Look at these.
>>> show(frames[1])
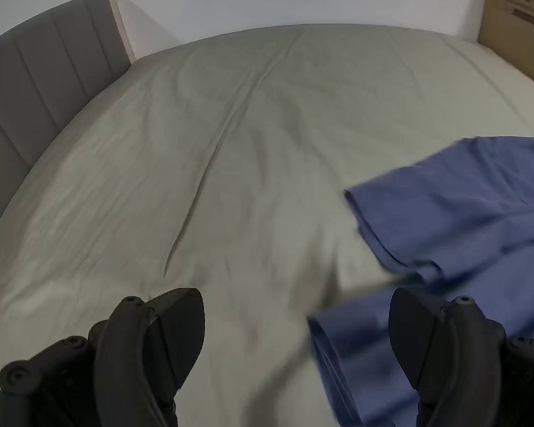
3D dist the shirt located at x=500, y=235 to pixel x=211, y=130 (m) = 0.345
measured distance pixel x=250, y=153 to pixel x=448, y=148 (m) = 0.227
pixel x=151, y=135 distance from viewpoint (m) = 0.319
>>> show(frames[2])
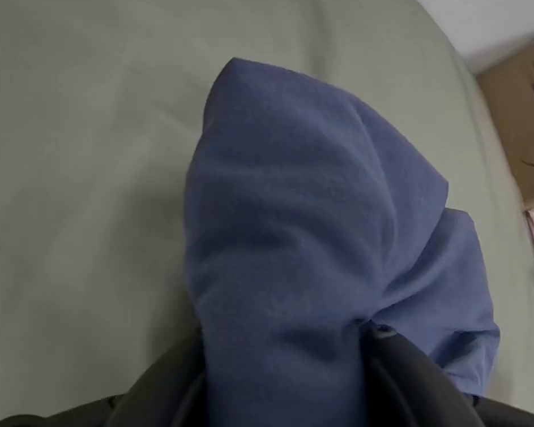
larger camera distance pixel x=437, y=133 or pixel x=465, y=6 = pixel x=465, y=6
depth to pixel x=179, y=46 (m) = 0.145
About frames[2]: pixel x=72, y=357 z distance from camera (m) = 0.085
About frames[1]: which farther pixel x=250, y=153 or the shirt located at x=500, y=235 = pixel x=250, y=153
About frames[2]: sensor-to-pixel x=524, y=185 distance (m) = 0.766
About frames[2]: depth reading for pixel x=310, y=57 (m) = 0.218
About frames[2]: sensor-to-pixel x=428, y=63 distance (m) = 0.478
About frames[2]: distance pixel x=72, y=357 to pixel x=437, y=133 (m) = 0.416
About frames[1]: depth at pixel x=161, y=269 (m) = 0.188
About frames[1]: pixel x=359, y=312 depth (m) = 0.138
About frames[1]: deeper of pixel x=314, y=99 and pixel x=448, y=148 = pixel x=314, y=99
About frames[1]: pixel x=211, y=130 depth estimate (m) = 0.295
